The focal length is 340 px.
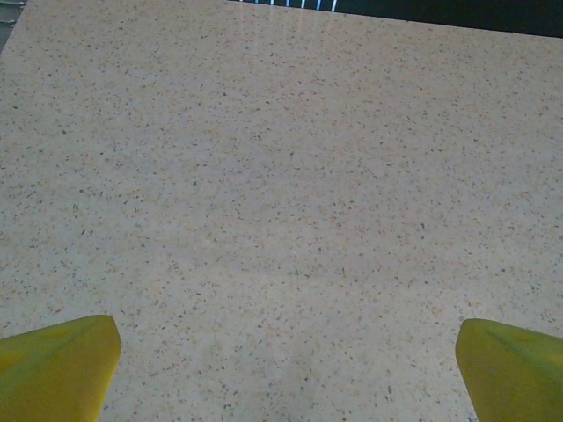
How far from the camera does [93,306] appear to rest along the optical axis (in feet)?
0.872

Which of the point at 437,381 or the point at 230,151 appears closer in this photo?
the point at 437,381

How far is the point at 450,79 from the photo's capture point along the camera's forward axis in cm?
38.4

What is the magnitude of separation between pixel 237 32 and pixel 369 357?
360 millimetres

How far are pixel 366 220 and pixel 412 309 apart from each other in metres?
0.085

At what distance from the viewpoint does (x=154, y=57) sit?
364 millimetres

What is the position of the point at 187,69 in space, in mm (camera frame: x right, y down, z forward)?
(-99, -149, 361)

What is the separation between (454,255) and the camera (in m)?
0.304

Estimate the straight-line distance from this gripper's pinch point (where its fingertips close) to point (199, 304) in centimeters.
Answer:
19.6

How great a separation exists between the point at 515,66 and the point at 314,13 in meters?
0.246

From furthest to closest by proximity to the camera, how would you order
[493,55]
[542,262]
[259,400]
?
[493,55]
[542,262]
[259,400]

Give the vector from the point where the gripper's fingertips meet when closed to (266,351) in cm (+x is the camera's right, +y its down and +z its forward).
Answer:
(-1.2, 7.4, 17.0)

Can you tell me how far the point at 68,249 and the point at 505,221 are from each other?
0.390 meters

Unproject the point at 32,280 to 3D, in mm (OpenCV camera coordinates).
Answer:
(-198, 55, 270)

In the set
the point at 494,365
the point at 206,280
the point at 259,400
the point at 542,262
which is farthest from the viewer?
the point at 542,262

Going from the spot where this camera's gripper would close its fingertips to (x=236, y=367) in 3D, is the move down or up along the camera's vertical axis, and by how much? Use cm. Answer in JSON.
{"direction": "down", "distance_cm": 8.4}

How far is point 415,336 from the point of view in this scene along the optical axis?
0.902 ft

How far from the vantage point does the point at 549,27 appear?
1.390ft

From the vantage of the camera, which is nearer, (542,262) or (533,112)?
(542,262)

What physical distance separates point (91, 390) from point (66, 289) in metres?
0.225

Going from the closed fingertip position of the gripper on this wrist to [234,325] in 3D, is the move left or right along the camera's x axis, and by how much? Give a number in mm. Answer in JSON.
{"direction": "left", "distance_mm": 38}

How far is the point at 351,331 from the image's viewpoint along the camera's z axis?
273 millimetres

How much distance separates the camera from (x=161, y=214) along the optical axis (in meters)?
0.298

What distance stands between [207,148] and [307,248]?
13.5 cm

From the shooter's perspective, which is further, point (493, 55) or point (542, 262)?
point (493, 55)

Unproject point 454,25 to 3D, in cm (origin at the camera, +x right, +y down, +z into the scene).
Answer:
(21.6, -23.1, 42.3)

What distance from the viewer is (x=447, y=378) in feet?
0.868
